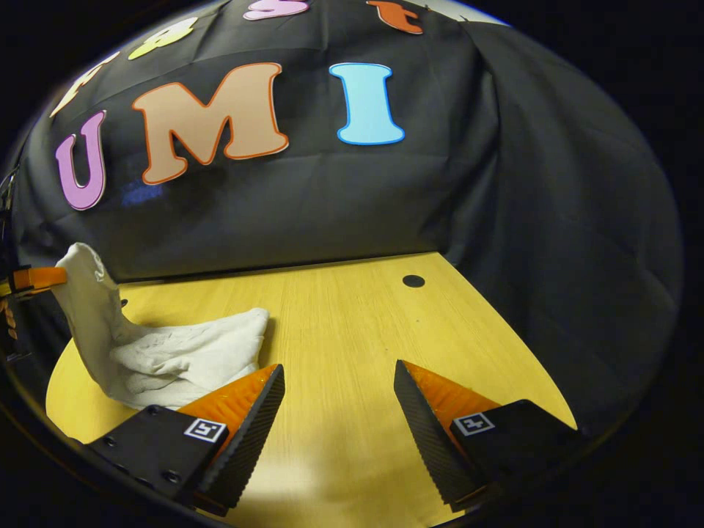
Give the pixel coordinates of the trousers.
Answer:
(174, 353)

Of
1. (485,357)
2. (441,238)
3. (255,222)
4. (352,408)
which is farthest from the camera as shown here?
(441,238)

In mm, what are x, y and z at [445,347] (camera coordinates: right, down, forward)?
(186, 183, 412)

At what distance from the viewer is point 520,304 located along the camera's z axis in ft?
2.090

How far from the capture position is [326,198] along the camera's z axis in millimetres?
519

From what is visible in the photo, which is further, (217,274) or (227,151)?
(217,274)

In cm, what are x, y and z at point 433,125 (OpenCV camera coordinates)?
(20.2, -38.0, 45.2)

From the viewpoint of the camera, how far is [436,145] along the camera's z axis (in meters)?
0.482

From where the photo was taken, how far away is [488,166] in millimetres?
553

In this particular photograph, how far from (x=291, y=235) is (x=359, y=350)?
1.123 feet

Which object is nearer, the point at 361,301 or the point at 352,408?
the point at 352,408

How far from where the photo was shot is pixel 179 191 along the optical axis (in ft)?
1.347

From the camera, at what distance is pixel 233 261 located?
0.563 meters

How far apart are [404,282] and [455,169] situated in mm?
368

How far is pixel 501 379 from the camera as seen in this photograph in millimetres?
319

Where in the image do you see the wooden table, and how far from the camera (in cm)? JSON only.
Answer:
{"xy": [342, 309], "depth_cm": 51.7}

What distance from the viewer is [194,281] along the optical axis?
22.95 inches

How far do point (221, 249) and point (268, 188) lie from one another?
21.6 centimetres

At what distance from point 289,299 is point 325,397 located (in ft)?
0.952
